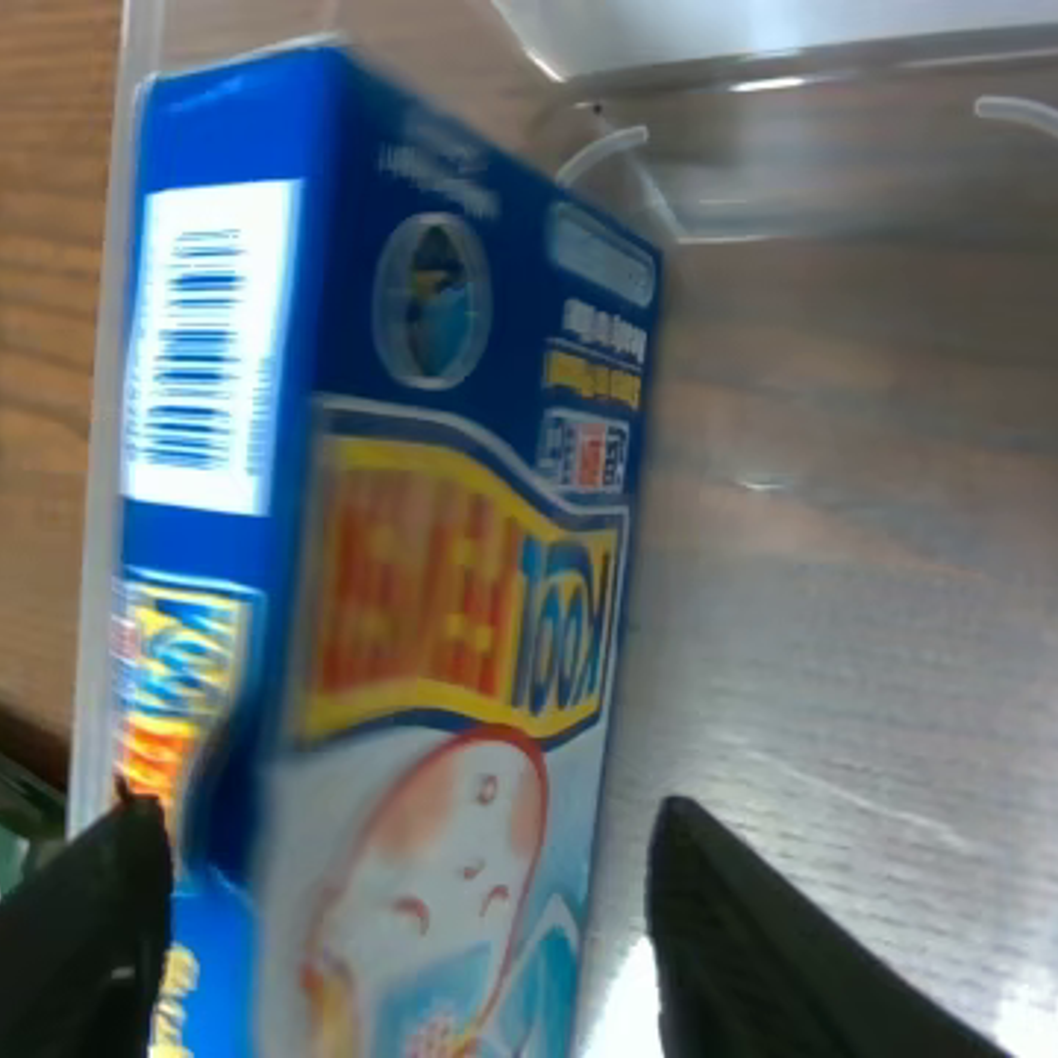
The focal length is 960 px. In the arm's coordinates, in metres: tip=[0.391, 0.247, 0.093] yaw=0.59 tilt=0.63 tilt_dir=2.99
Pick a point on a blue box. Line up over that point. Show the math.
Blue box: pixel (392, 530)
Spot straight below the gripper: (661, 698)
Gap right in the image ~ -0.012 m
Gap up in the image ~ 0.034 m
Image right, in the arm's axes = (cos(yaw), sin(yaw)) = (cos(0.59), sin(0.59)) = (0.831, 0.556)
Image up, in the arm's axes = (-sin(yaw), cos(yaw)) = (-0.556, 0.831)
Move = gap right * image right + gap up * image up = -0.012 * (0.831, 0.556) + 0.034 * (-0.556, 0.831) = (-0.029, 0.022) m
Goal = tip + move = (0.391, 0.247) + (-0.029, 0.022) = (0.362, 0.269) m
Length of the move = sqrt((-0.029)**2 + 0.022**2) = 0.036 m
Lined up before the move (within 0.02 m)? 0.036 >= 0.02, so no
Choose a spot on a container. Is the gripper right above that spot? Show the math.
Container: pixel (947, 442)
Spot straight below the gripper: (661, 698)
Gap right in the image ~ 0.048 m
Gap up in the image ~ 0.048 m
Image right, in the arm's axes = (cos(yaw), sin(yaw)) = (cos(0.59), sin(0.59)) = (0.831, 0.556)
Image up, in the arm's axes = (-sin(yaw), cos(yaw)) = (-0.556, 0.831)
Move = gap right * image right + gap up * image up = 0.048 * (0.831, 0.556) + 0.048 * (-0.556, 0.831) = (0.013, 0.067) m
Goal = tip + move = (0.391, 0.247) + (0.013, 0.067) = (0.404, 0.314) m
Length of the move = sqrt(0.013**2 + 0.067**2) = 0.068 m
Lined up (within 0.02 m)? 0.068 >= 0.02, so no
